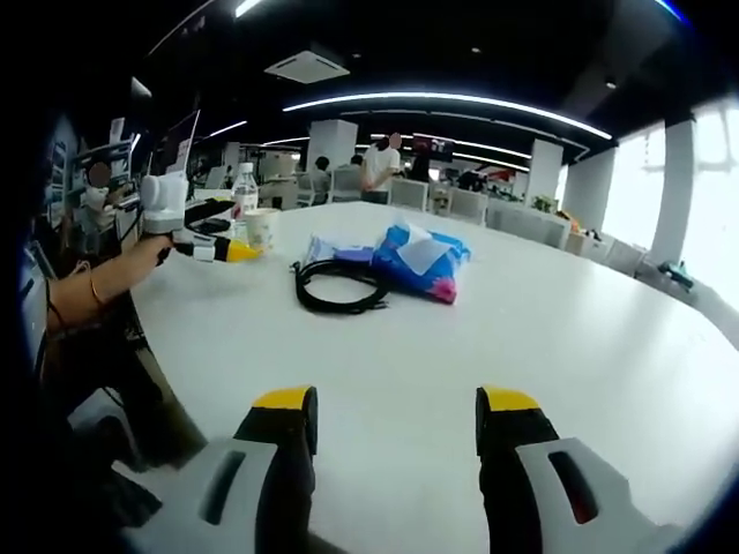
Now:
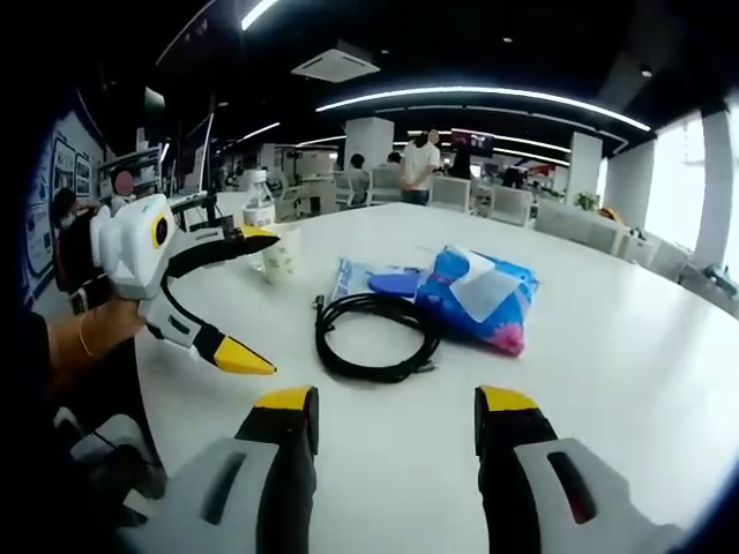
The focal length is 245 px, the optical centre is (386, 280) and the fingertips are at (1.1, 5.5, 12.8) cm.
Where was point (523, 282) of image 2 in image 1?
[455, 247]
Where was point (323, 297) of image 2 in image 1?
[299, 262]
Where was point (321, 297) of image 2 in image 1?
[297, 262]
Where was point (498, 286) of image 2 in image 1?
[433, 249]
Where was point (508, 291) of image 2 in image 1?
[441, 252]
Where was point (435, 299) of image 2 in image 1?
[386, 260]
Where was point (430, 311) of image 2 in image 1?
[382, 270]
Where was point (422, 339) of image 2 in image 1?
[375, 289]
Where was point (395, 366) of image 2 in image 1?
[355, 302]
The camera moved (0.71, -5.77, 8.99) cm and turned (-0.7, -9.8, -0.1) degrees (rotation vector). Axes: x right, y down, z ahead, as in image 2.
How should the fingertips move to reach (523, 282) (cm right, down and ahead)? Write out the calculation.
In image 1: (455, 247)
Lens distortion: noticeable, but triangulation still works here
With the camera's turn undone = (455, 247) rotated by (0.7, 9.8, 0.1) degrees = (503, 242)
Parallax in y = 242 - 282 = -40 px
Pixels from centre = 242 - 280 = -38 px
Depth = (focal length * move down - pixels from centre * move ahead) / parallax = (245 * (-5.77) - (-38) * 8.99) / (-40) = (-1413.65 - (-341.62)) / (-40) = -1072.03 / (-40) = 26.8 cm
Right of the camera ≈ 16.9 cm
Down from the camera ≈ 0.2 cm
From the fingertips = (right, down, depth) - fingertips = (16.9, 0.2, 26.8) - (1.1, 5.5, 12.8) = (15.8, -5.3, 14.0) cm
Between the fingers? no
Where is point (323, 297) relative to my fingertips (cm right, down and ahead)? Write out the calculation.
In image 1: (299, 262)
Lens distortion: small
With the camera's turn undone = (299, 262) rotated by (0.7, 9.8, 0.1) degrees = (344, 260)
Parallax in y = 260 - 297 = -37 px
Pixels from centre = 260 - 280 = -20 px
Depth = (focal length * move down - pixels from centre * move ahead) / parallax = (245 * (-5.77) - (-20) * 8.99) / (-37) = (-1413.65 - (-179.8)) / (-37) = -1233.85 / (-37) = 33.3 cm
Right of the camera ≈ -8.7 cm
Down from the camera ≈ 2.4 cm
From the fingertips = (right, down, depth) - fingertips = (-8.7, 2.4, 33.3) - (1.1, 5.5, 12.8) = (-9.8, -3.1, 20.5) cm
Between the fingers? no
